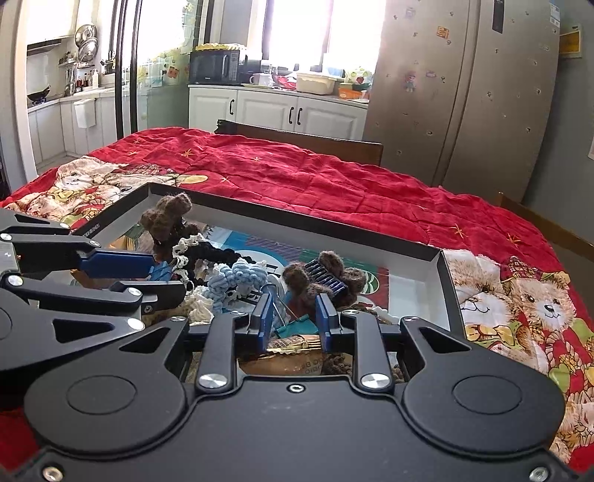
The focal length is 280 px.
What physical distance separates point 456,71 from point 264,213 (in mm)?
1213

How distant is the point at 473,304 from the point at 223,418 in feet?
0.867

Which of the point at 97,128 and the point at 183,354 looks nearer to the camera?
the point at 183,354

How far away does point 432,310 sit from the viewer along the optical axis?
0.207 metres

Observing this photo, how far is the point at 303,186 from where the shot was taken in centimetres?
39.6

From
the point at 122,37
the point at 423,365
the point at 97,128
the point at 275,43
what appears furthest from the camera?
the point at 97,128

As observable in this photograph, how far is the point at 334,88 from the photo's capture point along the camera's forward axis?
165.6 cm

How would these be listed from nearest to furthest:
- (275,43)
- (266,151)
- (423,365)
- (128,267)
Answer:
(423,365) → (128,267) → (266,151) → (275,43)

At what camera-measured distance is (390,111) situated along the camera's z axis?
44.54 inches

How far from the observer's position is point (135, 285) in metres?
0.126

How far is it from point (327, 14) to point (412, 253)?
85.82 inches

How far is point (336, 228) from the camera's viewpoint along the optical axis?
0.252 m

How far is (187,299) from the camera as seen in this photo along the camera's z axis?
0.526 feet

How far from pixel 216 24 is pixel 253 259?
2.430 metres

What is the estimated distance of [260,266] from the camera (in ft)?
0.643

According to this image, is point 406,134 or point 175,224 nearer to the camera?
point 175,224

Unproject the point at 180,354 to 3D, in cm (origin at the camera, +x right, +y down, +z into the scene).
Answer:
(-3.5, 3.7, 7.3)

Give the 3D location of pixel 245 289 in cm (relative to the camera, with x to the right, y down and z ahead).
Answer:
(-3.5, 3.9, 18.7)

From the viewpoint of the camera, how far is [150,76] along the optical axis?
1.567m

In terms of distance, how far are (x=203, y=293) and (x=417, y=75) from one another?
49.85 inches

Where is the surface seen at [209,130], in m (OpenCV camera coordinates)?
(-0.653, -0.782, 1.917)

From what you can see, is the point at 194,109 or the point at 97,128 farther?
the point at 97,128

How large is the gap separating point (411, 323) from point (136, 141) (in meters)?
0.632
